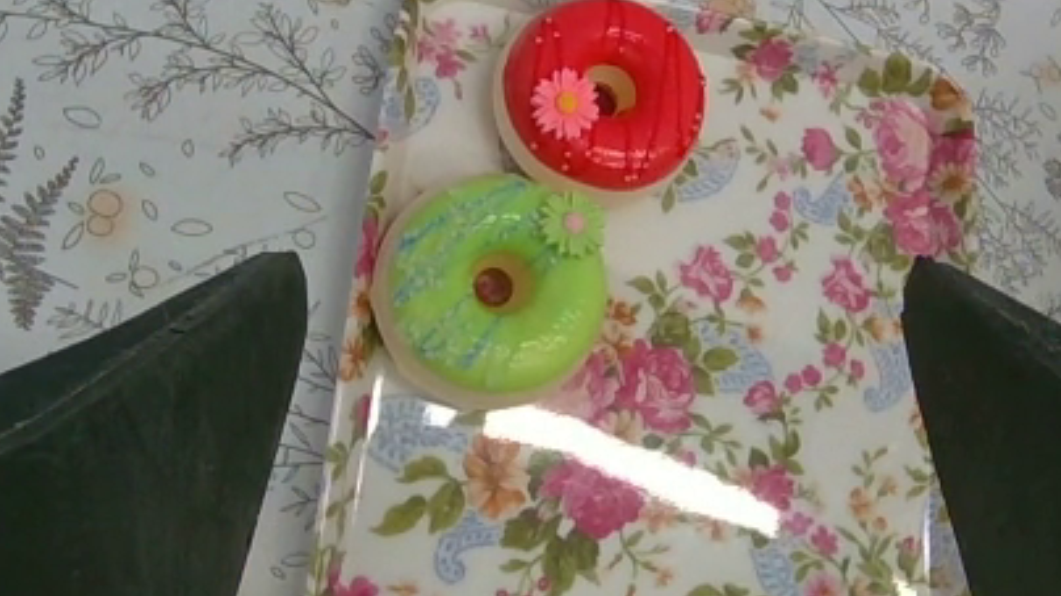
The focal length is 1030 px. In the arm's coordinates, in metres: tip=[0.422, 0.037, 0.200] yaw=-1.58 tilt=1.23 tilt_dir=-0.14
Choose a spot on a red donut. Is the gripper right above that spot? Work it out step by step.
Red donut: pixel (602, 82)
Going straight down, the gripper lands at: (406, 399)
Gap right in the image ≈ 0.049 m
Gap up in the image ≈ 0.097 m
Image right, in the arm's axes = (cos(yaw), sin(yaw)) = (cos(-1.58), sin(-1.58)) = (-0.009, -1.000)
Image up, in the arm's axes = (-sin(yaw), cos(yaw)) = (1.000, -0.009)
Move = gap right * image right + gap up * image up = 0.049 * (-0.009, -1.000) + 0.097 * (1.000, -0.009) = (0.097, -0.050) m
Goal = tip + move = (0.422, 0.037) + (0.097, -0.050) = (0.519, -0.013) m
Distance to move = sqrt(0.097^2 + (-0.050)^2) = 0.109 m
Lined up (within 0.02 m)? 0.109 >= 0.02, so no
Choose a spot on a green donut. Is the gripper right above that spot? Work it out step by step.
Green donut: pixel (492, 269)
Going straight down, the gripper lands at: (406, 399)
Gap right in the image ≈ 0.018 m
Gap up in the image ≈ 0.035 m
Image right, in the arm's axes = (cos(yaw), sin(yaw)) = (cos(-1.58), sin(-1.58)) = (-0.009, -1.000)
Image up, in the arm's axes = (-sin(yaw), cos(yaw)) = (1.000, -0.009)
Move = gap right * image right + gap up * image up = 0.018 * (-0.009, -1.000) + 0.035 * (1.000, -0.009) = (0.035, -0.018) m
Goal = tip + move = (0.422, 0.037) + (0.035, -0.018) = (0.457, 0.019) m
Distance to move = sqrt(0.035^2 + (-0.018)^2) = 0.039 m
Lined up (within 0.02 m)? 0.039 >= 0.02, so no
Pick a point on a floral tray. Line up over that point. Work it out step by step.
Floral tray: pixel (684, 568)
Going straight down, the gripper lands at: (406, 399)
Gap right in the image ≈ 0.089 m
Gap up in the image ≈ -0.047 m
Image right, in the arm's axes = (cos(yaw), sin(yaw)) = (cos(-1.58), sin(-1.58)) = (-0.009, -1.000)
Image up, in the arm's axes = (-sin(yaw), cos(yaw)) = (1.000, -0.009)
Move = gap right * image right + gap up * image up = 0.089 * (-0.009, -1.000) + (-0.047) * (1.000, -0.009) = (-0.048, -0.089) m
Goal = tip + move = (0.422, 0.037) + (-0.048, -0.089) = (0.374, -0.052) m
Distance to move = sqrt((-0.048)^2 + (-0.089)^2) = 0.101 m
Lined up to begin with (within 0.02 m)? 0.101 >= 0.02, so no
